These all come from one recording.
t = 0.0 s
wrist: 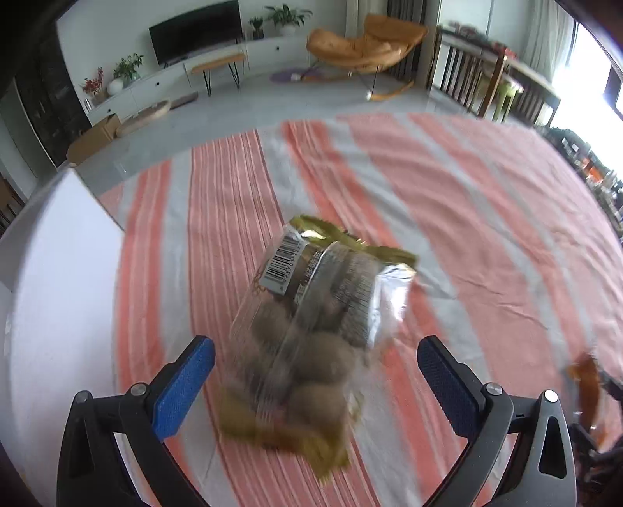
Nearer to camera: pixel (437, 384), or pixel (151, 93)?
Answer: Pixel (437, 384).
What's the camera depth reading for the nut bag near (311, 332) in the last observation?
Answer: Approximately 9.4 centimeters.
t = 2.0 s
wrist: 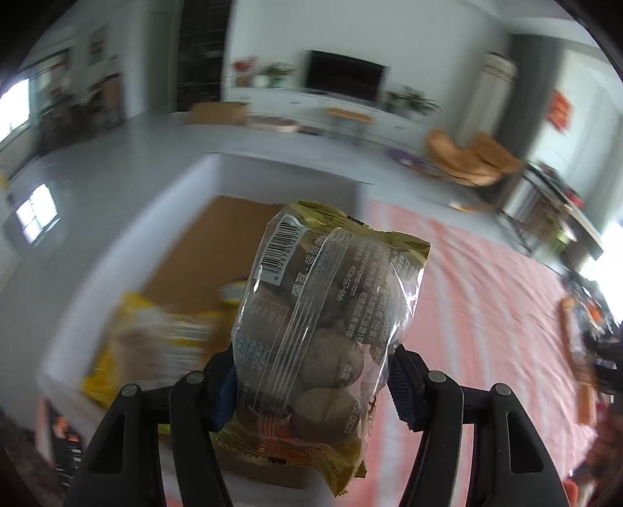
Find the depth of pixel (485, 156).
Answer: Approximately 166.0 centimeters.
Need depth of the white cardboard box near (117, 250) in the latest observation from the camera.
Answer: Approximately 21.5 centimeters.
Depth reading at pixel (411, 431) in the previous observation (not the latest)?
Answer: Approximately 11.7 centimeters.
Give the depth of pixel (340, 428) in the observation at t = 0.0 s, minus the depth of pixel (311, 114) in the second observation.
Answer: -215.2 centimeters.
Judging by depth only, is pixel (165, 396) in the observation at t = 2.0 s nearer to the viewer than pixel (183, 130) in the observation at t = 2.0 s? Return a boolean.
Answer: True
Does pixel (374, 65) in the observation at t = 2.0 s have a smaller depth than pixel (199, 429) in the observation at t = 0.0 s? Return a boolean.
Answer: False
